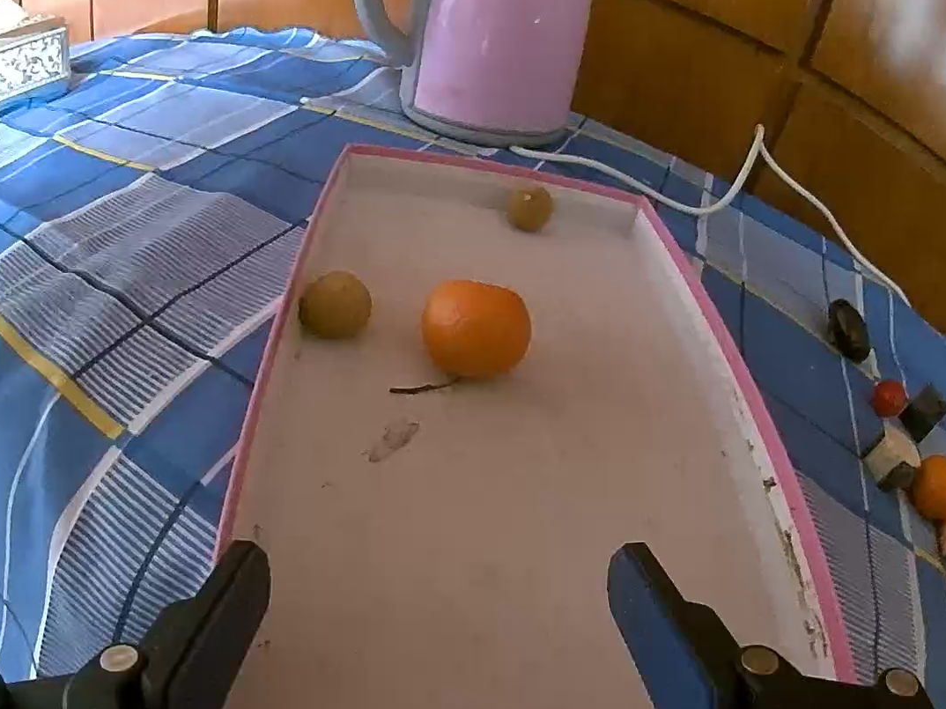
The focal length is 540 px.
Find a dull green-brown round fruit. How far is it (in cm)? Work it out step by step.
Pixel: (336, 306)
Opposite edges: (335, 270), (335, 338)
Span in pixels = 338 − 270 = 68 px
Physical span ≈ 2.7 cm
Distance = focal length × physical span ÷ span in pixels = 540 × 2.7 ÷ 68 = 21.4 cm
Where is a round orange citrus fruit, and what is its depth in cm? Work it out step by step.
Pixel: (473, 325)
Opposite edges: (422, 329), (530, 329)
Span in pixels = 530 − 422 = 108 px
Physical span ≈ 4.0 cm
Distance = focal length × physical span ÷ span in pixels = 540 × 4.0 ÷ 108 = 20.0 cm
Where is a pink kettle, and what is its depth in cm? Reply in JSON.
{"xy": [487, 51], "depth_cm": 34.3}
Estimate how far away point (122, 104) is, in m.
0.40
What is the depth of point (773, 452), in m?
0.18
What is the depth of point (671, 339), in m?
0.26
